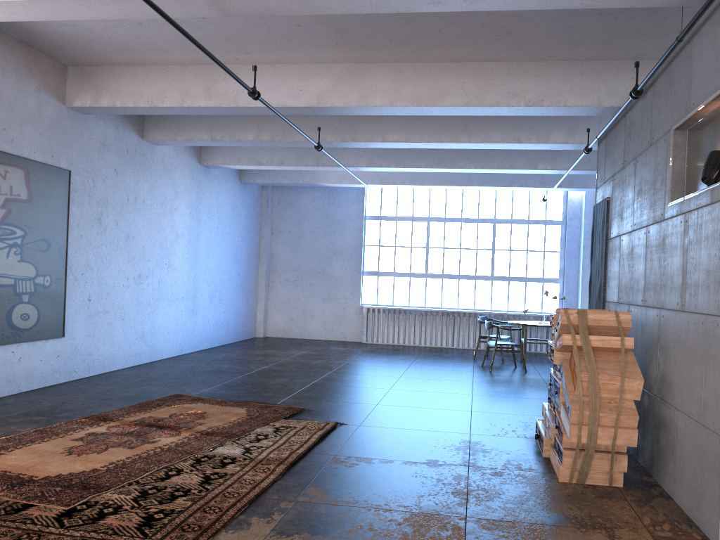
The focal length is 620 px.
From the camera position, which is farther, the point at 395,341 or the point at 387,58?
the point at 395,341

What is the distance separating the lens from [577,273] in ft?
45.9

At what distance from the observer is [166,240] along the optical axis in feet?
34.1

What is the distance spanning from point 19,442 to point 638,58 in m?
6.99

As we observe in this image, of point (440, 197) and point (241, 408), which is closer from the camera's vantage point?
point (241, 408)

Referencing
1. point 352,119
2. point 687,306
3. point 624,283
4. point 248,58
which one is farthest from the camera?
point 352,119

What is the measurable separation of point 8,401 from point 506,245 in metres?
10.5

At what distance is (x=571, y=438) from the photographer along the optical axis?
4455mm

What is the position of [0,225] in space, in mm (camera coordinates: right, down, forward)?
(-4195, -633, 6763)

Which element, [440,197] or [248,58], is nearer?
[248,58]

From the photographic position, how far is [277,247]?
15.0 meters

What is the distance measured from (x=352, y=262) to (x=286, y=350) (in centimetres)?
321

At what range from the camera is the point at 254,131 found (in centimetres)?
930

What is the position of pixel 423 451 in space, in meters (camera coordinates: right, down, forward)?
(0.32, 1.45, 5.37)

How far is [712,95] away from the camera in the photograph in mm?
3965

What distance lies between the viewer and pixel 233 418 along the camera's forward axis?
20.4 ft

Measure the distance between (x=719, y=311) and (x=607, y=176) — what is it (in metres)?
3.83

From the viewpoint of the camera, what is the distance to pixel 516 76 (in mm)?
6956

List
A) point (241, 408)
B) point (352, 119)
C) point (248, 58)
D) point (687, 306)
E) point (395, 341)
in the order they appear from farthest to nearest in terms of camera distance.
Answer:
point (395, 341), point (352, 119), point (248, 58), point (241, 408), point (687, 306)

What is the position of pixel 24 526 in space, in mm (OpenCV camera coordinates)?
(-2003, 1347, 3446)

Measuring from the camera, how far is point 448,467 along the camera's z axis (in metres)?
4.93

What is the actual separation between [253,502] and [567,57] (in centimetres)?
552

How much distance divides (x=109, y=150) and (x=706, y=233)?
7.73m
